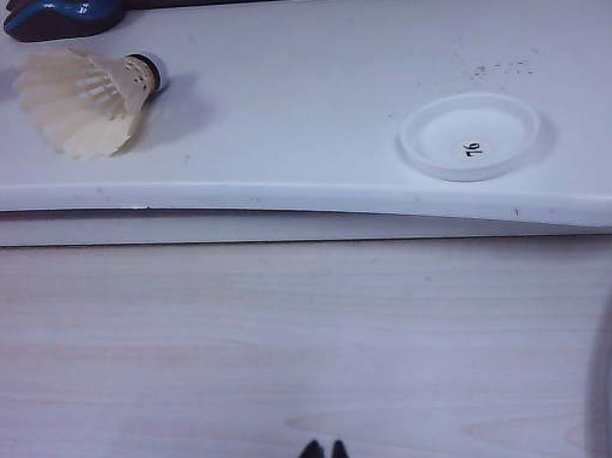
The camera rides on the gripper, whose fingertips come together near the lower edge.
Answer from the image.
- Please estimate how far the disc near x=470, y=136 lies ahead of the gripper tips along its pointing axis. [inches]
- ~8.0 in
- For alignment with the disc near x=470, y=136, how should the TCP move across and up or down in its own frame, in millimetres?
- right 50 mm; down 21 mm
